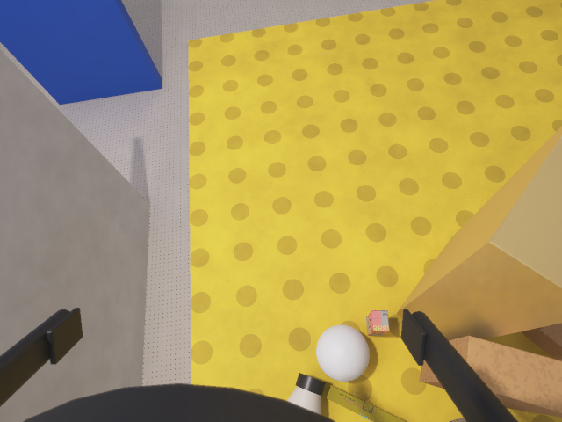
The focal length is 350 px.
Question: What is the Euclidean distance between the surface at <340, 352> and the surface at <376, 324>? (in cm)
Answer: 4.8

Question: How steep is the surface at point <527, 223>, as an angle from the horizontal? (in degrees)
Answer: 0

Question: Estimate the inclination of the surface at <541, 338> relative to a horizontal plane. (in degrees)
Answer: 89

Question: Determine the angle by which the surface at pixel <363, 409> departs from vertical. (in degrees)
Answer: 89

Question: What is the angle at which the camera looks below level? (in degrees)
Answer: 65

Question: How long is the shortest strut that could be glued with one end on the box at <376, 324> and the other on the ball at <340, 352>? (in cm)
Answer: 0.9

